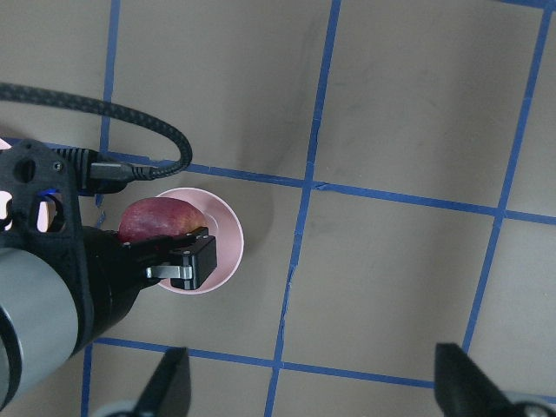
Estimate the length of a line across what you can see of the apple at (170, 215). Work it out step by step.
Physical span: about 7.0 cm
Edges: (120, 222), (200, 211)
Apparent span = sqrt((200 - 120)^2 + (222 - 211)^2) = 81 px
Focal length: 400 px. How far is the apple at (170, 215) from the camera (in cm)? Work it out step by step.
Distance = focal length * physical span / apparent span = 400 * 7.0 / 81 = 34.6 cm
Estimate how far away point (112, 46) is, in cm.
44.9
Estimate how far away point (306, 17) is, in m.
0.44
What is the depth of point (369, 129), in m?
0.47
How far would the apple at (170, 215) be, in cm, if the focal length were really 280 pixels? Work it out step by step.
Distance = focal length * physical span / apparent span = 280 * 7.0 / 81 = 24.2 cm
